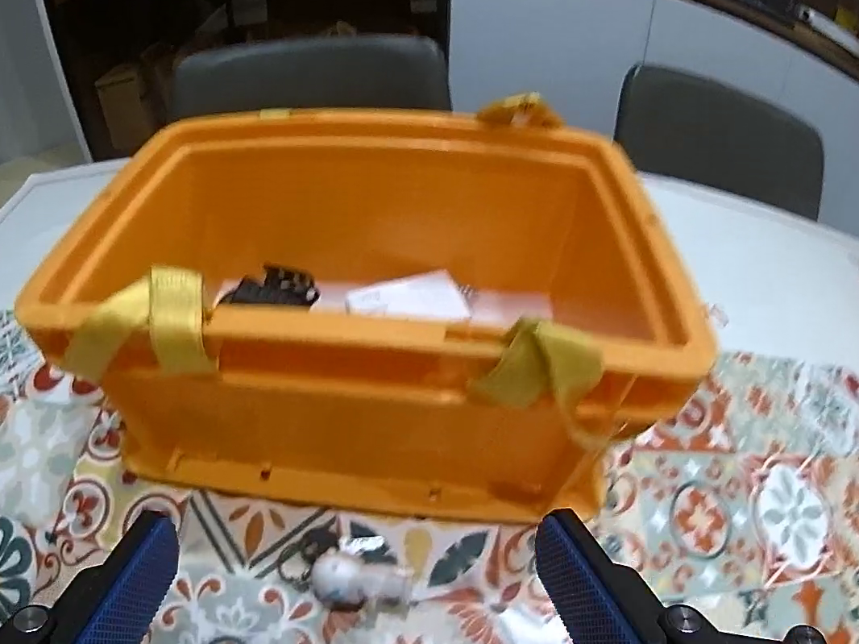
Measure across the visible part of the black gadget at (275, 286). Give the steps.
True span ≈ 5.0 cm
Edges: (237, 285), (317, 288)
Span in the image = √((317 - 237)² + (288 - 285)²) = 80 px
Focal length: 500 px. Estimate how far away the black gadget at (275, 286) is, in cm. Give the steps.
Depth = focal length · true span / span in the image = 500 · 5.0 / 80 = 31.2 cm
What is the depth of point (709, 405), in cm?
30.2
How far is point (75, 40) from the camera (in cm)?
81.1
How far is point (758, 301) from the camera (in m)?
0.37
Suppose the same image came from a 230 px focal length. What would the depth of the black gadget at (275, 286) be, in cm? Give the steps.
Depth = focal length · true span / span in the image = 230 · 5.0 / 80 = 14.4 cm
